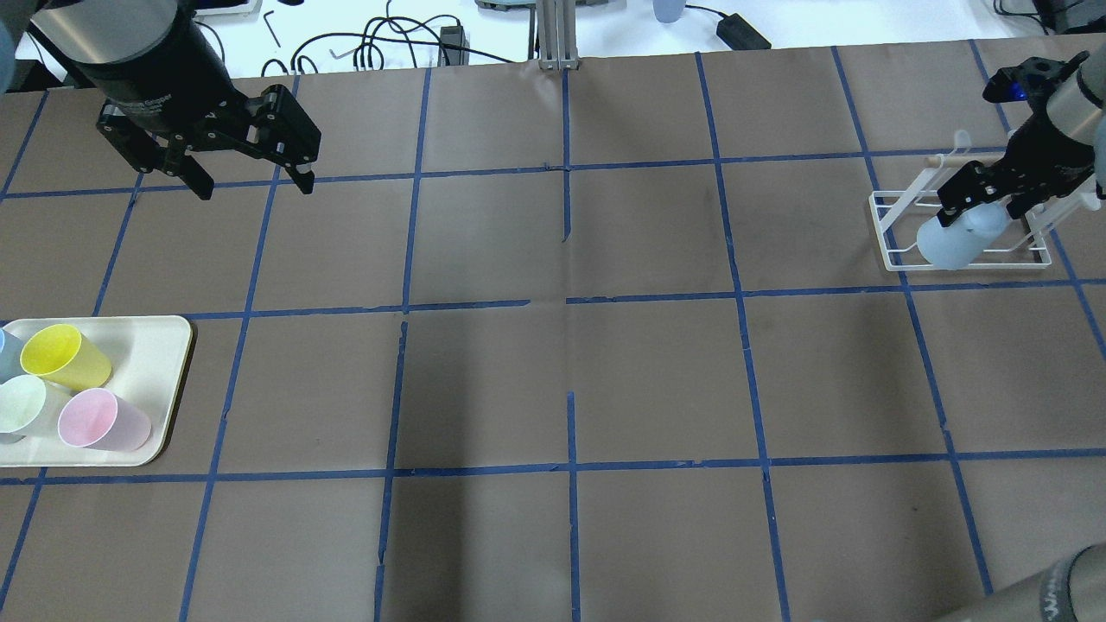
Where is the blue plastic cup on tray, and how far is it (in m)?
(11, 367), 0.819 m
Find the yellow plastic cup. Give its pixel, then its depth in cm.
(60, 353), 84.3 cm
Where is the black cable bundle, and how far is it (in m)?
(380, 29), 1.231 m
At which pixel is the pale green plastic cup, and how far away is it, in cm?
(28, 403), 81.5 cm
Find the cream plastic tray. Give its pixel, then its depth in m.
(147, 355), 0.878 m
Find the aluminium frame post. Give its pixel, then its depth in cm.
(557, 38), 100.3 cm
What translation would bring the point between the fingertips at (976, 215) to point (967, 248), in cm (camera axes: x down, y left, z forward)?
4.1, 1.2, -0.1
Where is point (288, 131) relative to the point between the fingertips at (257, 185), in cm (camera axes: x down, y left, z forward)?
-2.4, -6.2, -7.9
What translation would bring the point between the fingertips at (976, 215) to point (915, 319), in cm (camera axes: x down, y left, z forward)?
13.0, 2.0, 9.4
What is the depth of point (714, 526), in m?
0.75
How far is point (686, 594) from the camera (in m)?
0.71
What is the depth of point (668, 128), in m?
1.00
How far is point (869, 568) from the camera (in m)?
0.72
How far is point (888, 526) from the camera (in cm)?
74.1
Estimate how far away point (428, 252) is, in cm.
93.4
